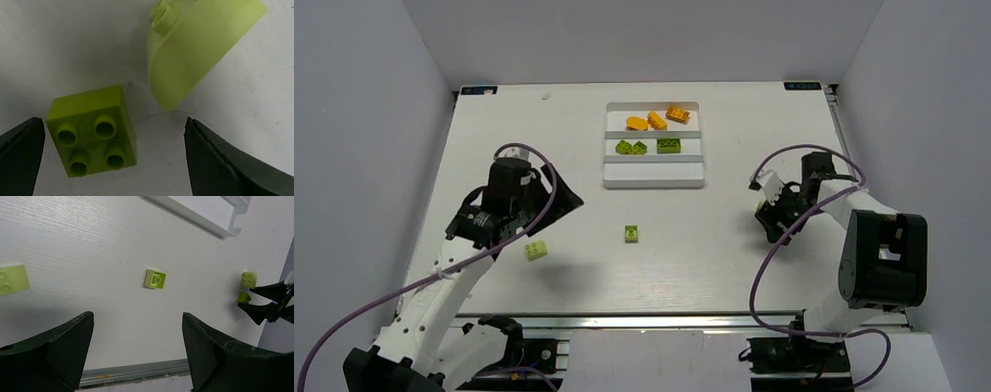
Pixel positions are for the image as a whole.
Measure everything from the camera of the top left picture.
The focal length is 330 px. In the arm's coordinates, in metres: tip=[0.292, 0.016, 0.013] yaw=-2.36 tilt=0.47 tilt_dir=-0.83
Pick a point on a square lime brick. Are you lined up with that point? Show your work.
Square lime brick: pixel (90, 130)
Going straight down, the gripper lands at: (113, 125)
Gap right in the picture ≈ -0.009 m
Gap up in the picture ≈ 0.006 m
Picture right, in the arm's axes = (cos(yaw), sin(yaw)) = (cos(-2.36), sin(-2.36)) = (-0.710, -0.704)
Picture up, in the arm's axes = (-sin(yaw), cos(yaw)) = (0.704, -0.710)
Move = gap right × picture right + gap up × picture up = -0.009 × (-0.710, -0.704) + 0.006 × (0.704, -0.710) = (0.011, 0.002) m
New position = tip + move = (0.292, 0.016) + (0.011, 0.002) = (0.303, 0.018) m
Length of the move = √(0.011² + 0.002²) = 0.011 m
Lined up (within 0.02 m)? 0.011 < 0.02, so yes
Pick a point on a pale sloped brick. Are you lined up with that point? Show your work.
Pale sloped brick: pixel (203, 35)
Going straight down, the gripper lands at: (113, 125)
Gap right in the picture ≈ 0.030 m
Gap up in the picture ≈ 0.050 m
Picture right, in the arm's axes = (cos(yaw), sin(yaw)) = (cos(-2.36), sin(-2.36)) = (-0.710, -0.704)
Picture up, in the arm's axes = (-sin(yaw), cos(yaw)) = (0.704, -0.710)
Move = gap right × picture right + gap up × picture up = 0.030 × (-0.710, -0.704) + 0.050 × (0.704, -0.710) = (0.014, -0.057) m
New position = tip + move = (0.292, 0.016) + (0.014, -0.057) = (0.306, -0.041) m
Length of the move = √(0.014² + (-0.057)²) = 0.059 m
Lined up (within 0.02 m)? 0.059 ≥ 0.02, so no
